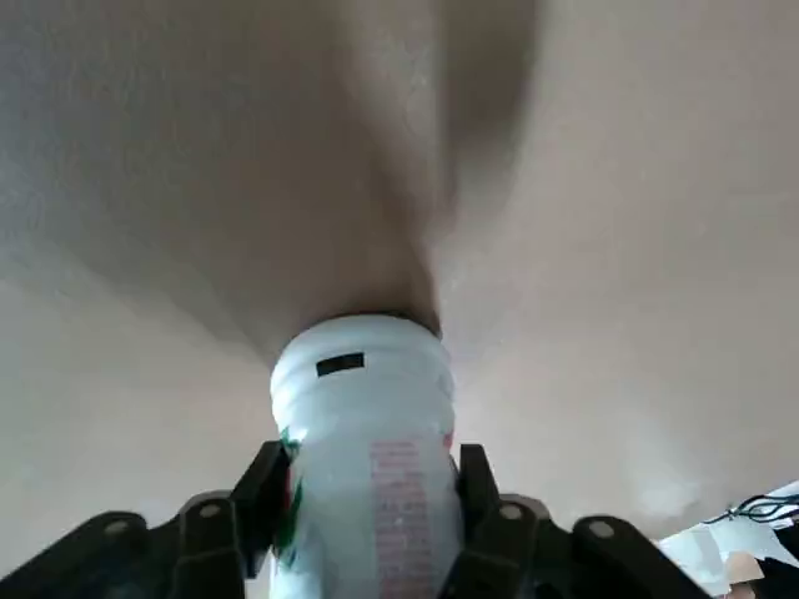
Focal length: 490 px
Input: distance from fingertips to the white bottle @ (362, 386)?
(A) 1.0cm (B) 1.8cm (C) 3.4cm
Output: (C) 3.4cm
